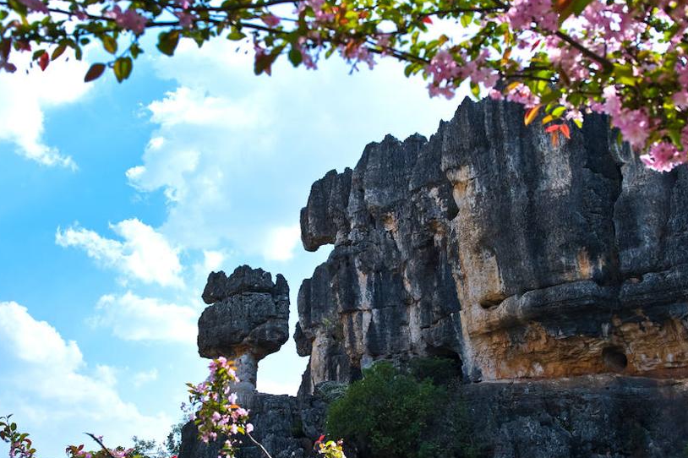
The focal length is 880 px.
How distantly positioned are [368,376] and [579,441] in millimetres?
7139

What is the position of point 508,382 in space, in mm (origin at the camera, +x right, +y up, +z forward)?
(5838, -5460, 31048)

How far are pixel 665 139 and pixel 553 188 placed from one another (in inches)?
1189

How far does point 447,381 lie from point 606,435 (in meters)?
7.21

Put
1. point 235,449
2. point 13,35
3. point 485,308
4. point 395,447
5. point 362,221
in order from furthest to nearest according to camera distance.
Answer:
point 362,221
point 485,308
point 395,447
point 235,449
point 13,35

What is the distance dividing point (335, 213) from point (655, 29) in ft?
123

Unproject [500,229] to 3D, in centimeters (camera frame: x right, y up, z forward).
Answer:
(581, -4, 3281)

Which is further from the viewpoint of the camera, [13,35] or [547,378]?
[547,378]

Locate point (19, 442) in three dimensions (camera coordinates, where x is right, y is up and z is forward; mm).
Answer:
(-2664, -1747, 7002)

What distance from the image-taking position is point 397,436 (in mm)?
27978

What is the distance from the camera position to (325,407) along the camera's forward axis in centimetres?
3065

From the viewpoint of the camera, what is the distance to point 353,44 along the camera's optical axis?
11.0ft

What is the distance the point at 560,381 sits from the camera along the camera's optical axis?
30564 mm

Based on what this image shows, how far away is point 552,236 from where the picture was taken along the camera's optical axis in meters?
31.8

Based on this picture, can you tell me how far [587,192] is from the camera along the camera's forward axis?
32.1m

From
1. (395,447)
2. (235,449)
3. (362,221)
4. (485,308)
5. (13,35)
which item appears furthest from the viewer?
(362,221)

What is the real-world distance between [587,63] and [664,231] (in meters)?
29.3

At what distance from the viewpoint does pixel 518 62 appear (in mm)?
3535

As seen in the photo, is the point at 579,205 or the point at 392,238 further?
the point at 392,238

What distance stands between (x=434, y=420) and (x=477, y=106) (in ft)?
43.7

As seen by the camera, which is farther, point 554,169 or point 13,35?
point 554,169

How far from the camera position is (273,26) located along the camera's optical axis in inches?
124

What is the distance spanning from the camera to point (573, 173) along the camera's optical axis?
107 feet
